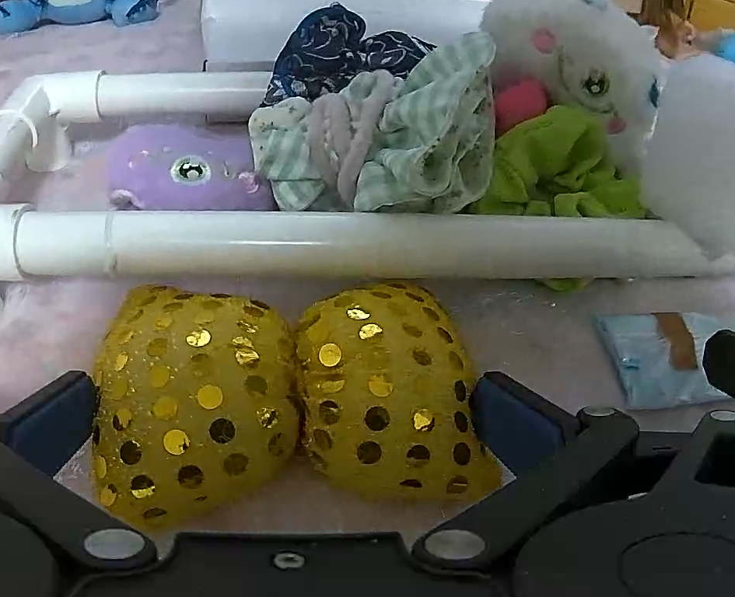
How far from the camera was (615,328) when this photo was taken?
0.203 m

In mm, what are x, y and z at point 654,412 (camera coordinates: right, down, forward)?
(102, 42, 185)

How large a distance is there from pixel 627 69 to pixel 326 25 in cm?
12.4

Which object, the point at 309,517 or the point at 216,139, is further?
the point at 216,139

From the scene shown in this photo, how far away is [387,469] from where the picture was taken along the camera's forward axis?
0.444ft

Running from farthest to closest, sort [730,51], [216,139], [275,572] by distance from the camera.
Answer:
1. [730,51]
2. [216,139]
3. [275,572]

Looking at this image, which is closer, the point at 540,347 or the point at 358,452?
the point at 358,452

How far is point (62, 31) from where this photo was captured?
1.312 feet

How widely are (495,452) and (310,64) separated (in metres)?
0.162

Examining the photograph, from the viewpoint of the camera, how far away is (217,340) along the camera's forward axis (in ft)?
0.449

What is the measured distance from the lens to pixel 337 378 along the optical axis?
0.137 meters

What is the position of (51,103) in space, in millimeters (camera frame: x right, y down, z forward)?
(-143, -88, 226)

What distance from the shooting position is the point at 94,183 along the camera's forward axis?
0.245 m

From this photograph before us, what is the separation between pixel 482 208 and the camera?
0.217 m

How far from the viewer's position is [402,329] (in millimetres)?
144

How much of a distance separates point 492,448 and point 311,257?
7.6 cm

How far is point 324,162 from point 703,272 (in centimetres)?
15.0

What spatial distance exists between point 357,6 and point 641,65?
33.1 cm

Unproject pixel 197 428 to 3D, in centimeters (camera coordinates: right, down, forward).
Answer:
(-3.8, 3.0, 12.5)

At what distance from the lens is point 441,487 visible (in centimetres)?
13.8

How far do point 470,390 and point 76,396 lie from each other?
0.092 m

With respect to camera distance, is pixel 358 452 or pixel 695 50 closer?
pixel 358 452

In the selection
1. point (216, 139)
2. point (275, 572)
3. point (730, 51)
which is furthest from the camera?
point (730, 51)
